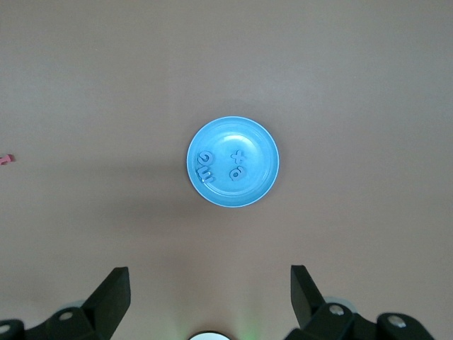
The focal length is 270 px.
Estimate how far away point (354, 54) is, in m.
0.566
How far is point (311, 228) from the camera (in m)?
0.637
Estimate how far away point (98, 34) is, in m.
0.567
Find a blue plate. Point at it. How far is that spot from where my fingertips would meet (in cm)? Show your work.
Where the fingertips would meet: at (210, 270), depth: about 16.4 cm
Blue plate: at (233, 162), depth: about 60.8 cm
Forward = object depth - fingertip depth = 60.8 - 16.4 = 44.4 cm
Right of the fingertips: about 2.4 cm
Down from the fingertips: about -7.9 cm
Distance = sqrt(forward^2 + right^2 + down^2) = sqrt(44.4^2 + 2.4^2 + (-7.9)^2) = 45.2 cm
